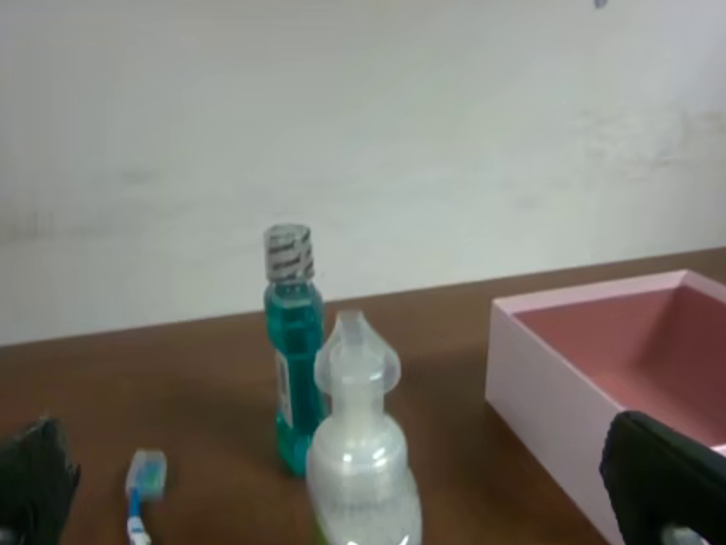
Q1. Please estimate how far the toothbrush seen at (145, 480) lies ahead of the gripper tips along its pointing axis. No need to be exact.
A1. approximately 8in

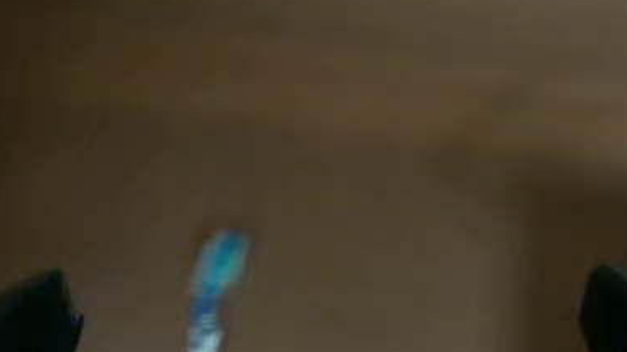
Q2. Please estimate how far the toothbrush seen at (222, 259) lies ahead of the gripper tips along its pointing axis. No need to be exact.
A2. approximately 9in

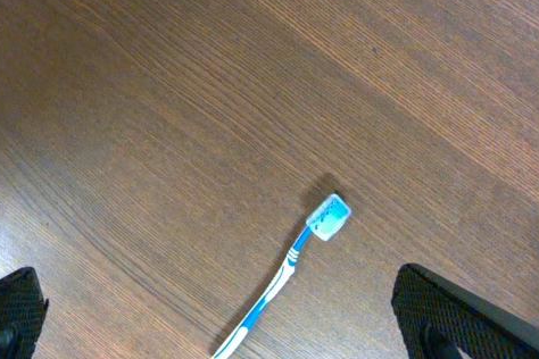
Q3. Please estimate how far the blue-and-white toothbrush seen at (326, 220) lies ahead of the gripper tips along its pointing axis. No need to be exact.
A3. approximately 7in

